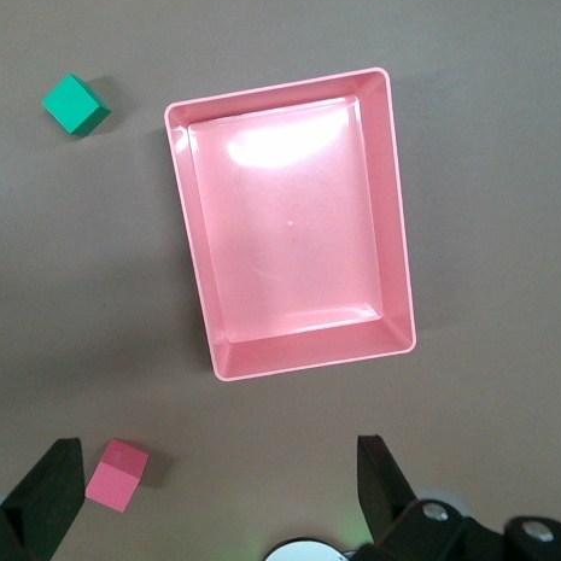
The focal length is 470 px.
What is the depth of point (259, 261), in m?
0.625
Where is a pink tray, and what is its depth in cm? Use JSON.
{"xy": [287, 168], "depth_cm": 59.8}
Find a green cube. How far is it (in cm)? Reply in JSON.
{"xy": [72, 101], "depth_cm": 53.5}
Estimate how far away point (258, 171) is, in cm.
59.9
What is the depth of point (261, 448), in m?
0.683
